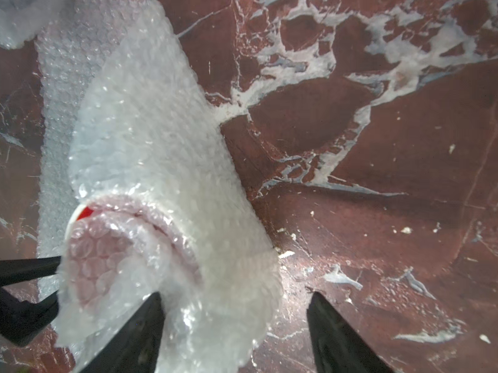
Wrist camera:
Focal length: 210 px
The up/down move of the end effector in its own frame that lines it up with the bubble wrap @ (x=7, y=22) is 4.6 in up.
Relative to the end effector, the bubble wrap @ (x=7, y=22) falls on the left.
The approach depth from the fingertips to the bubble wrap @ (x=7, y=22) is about 4.8 in.
